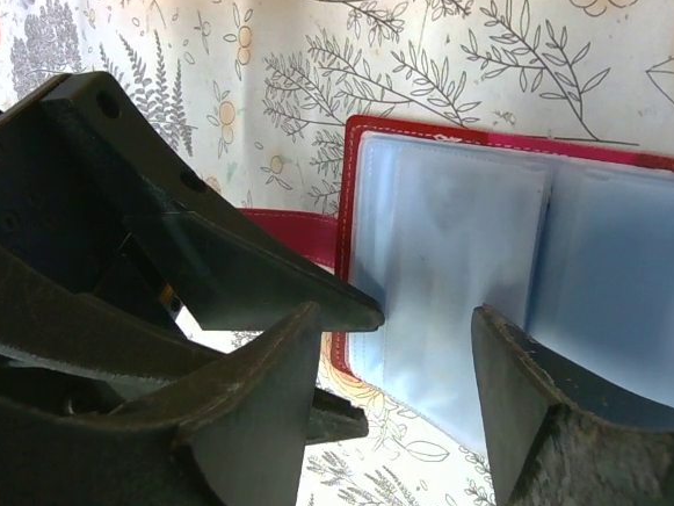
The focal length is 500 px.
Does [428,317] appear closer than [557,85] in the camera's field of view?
No

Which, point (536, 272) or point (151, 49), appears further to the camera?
point (151, 49)

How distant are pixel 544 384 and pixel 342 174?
0.129 meters

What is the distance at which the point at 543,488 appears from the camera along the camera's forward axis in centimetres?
7.4

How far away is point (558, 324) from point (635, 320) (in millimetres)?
21

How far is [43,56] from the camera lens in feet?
1.329

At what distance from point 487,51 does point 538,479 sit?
0.120 metres

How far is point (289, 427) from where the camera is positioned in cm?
11.1

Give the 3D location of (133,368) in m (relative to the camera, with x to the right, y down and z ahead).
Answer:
(-0.049, 0.028, 0.130)

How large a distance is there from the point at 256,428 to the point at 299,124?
0.149 m

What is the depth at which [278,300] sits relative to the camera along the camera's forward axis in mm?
180

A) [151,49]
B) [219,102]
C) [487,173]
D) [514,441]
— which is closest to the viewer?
[514,441]

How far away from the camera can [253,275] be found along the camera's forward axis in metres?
0.174

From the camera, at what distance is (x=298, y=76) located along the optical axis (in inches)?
8.13

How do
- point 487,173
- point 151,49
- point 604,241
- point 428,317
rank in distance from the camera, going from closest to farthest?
1. point 604,241
2. point 487,173
3. point 428,317
4. point 151,49

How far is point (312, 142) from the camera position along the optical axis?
0.679 feet

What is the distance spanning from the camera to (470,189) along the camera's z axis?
148 millimetres

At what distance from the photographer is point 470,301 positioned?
6.06 inches

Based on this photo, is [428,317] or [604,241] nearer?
[604,241]

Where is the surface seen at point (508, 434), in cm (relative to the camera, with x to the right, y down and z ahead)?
(3.5, 3.7, 9.8)

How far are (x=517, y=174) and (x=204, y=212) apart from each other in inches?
3.83

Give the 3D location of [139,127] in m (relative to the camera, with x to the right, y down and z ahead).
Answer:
(-0.060, -0.039, 0.163)

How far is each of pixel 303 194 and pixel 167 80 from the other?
0.395 ft
